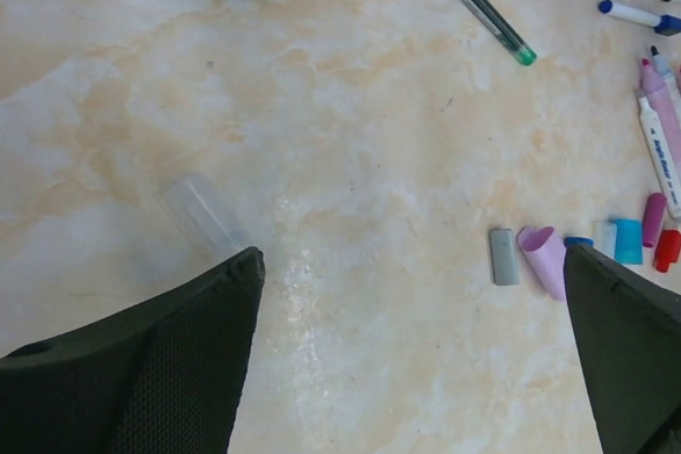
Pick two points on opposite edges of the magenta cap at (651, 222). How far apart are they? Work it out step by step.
Actual size ≈ 4.4 cm
Edges: (646, 248), (658, 193)
Size in pixels = √((658 - 646)² + (248 - 193)²) = 56 px
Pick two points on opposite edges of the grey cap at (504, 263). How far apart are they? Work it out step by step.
Actual size ≈ 3.1 cm
Edges: (501, 228), (507, 285)
Size in pixels = √((507 - 501)² + (285 - 228)²) = 57 px
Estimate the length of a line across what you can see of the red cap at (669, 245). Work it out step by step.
Actual size ≈ 3.5 cm
Edges: (660, 272), (676, 229)
Size in pixels = √((676 - 660)² + (272 - 229)²) = 46 px
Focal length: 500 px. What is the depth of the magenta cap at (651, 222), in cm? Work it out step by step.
Depth = focal length · actual size / size in pixels = 500 · 4.4 / 56 = 39.3 cm
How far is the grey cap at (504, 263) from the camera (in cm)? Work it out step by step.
Depth = focal length · actual size / size in pixels = 500 · 3.1 / 57 = 27.2 cm
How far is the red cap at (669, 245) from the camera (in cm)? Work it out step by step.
Depth = focal length · actual size / size in pixels = 500 · 3.5 / 46 = 38.0 cm
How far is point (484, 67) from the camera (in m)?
0.286
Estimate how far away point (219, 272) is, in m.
0.120
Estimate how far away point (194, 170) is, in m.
0.188
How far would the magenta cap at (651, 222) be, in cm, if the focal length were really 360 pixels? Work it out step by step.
Depth = focal length · actual size / size in pixels = 360 · 4.4 / 56 = 28.3 cm
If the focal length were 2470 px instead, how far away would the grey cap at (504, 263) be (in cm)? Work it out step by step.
Depth = focal length · actual size / size in pixels = 2470 · 3.1 / 57 = 134.3 cm
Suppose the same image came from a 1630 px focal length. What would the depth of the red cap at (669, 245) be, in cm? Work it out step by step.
Depth = focal length · actual size / size in pixels = 1630 · 3.5 / 46 = 124.0 cm
